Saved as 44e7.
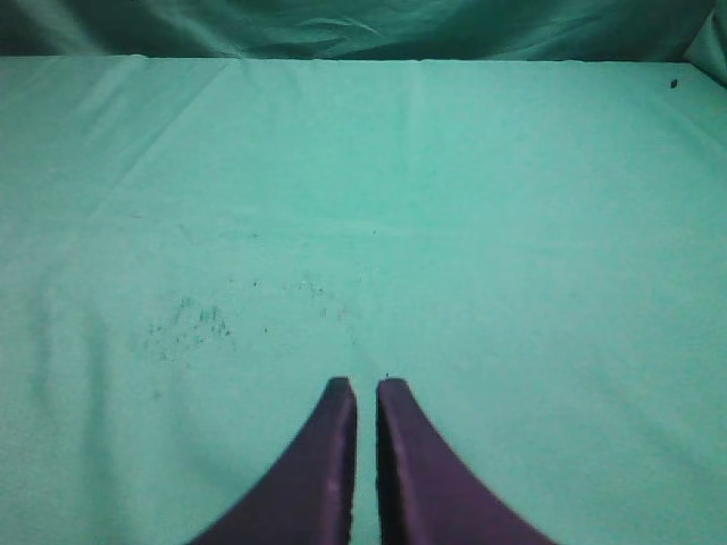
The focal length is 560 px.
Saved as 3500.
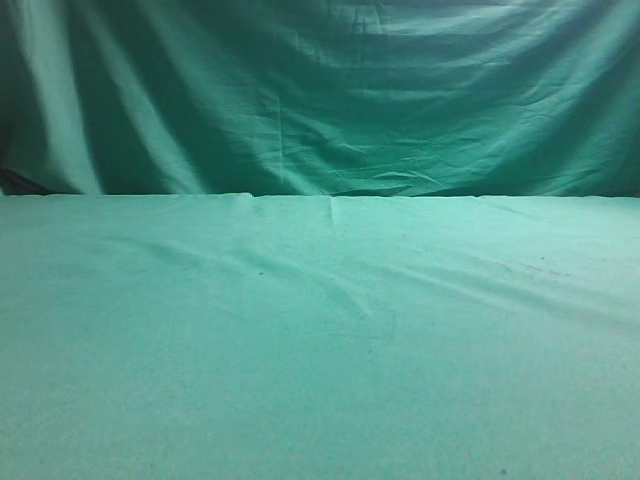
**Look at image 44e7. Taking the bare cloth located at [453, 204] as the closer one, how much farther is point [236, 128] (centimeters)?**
12.3

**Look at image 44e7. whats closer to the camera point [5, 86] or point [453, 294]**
point [453, 294]

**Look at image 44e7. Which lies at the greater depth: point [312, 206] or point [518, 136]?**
point [518, 136]

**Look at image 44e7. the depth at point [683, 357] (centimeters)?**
29.5

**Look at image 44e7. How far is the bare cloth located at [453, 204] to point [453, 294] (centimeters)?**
9.8

